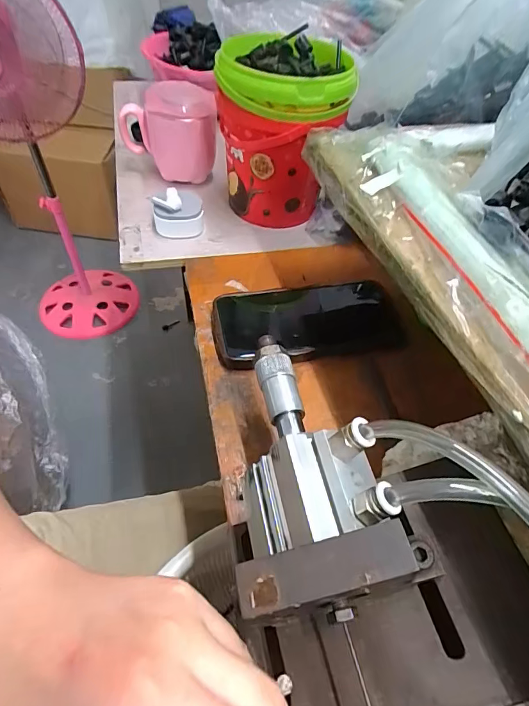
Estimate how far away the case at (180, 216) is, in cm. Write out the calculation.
Endpoints: (152, 213), (203, 213)
Real size ≈ 5.5 cm
Size in pixels = 203 − 152 = 51 px
Focal length ≈ 410 px
Distance = focal length × real size ÷ size in pixels = 410 × 5.5 ÷ 51 = 44.2 cm
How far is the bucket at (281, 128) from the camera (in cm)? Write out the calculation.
Endpoints: (283, 36), (283, 228)
Real size ≈ 20.7 cm
Size in pixels = 228 − 36 = 192 px
Distance = focal length × real size ÷ size in pixels = 410 × 20.7 ÷ 192 = 44.2 cm
